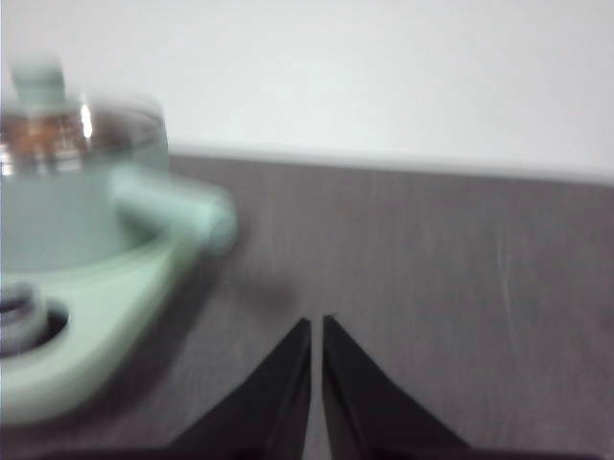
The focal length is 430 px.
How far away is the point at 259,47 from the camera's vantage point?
2.187 ft

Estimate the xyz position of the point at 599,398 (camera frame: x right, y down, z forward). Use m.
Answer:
(0.188, 0.113, 0.287)

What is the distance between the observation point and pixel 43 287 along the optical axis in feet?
0.899

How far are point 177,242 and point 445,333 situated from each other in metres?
0.219

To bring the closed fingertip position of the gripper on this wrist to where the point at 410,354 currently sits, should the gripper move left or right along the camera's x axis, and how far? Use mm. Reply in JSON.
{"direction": "right", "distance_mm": 68}

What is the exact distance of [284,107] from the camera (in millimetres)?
704

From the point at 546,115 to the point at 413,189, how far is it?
0.833ft

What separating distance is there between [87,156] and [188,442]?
0.782ft

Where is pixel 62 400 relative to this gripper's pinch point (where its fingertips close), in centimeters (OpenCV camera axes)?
(-12.6, 5.6, 9.2)

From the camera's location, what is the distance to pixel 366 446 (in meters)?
0.067

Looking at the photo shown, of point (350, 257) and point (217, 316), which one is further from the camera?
point (350, 257)

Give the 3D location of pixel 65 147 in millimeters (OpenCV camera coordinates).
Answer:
(-146, -48, 255)

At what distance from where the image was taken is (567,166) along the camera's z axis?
702mm

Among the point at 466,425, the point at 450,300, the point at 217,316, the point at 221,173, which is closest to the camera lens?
the point at 466,425

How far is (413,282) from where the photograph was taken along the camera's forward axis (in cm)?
39.9

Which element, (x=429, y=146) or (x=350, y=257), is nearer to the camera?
(x=350, y=257)

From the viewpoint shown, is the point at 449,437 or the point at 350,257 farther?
the point at 350,257

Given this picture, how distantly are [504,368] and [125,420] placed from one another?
0.251 m

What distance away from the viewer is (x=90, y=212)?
0.899 feet

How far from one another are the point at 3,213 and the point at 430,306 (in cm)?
31.3

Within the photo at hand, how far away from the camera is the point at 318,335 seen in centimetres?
32.8

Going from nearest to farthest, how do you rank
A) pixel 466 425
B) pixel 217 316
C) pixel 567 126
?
pixel 466 425 → pixel 217 316 → pixel 567 126

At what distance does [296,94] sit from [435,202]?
28.8 cm

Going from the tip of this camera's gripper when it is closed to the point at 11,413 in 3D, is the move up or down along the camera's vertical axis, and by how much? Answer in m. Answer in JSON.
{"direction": "down", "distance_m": 0.059}

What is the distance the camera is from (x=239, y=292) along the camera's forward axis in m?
0.372

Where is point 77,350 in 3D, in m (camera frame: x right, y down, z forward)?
(-0.124, 0.064, 0.227)

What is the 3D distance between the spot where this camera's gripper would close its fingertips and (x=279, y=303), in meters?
0.242
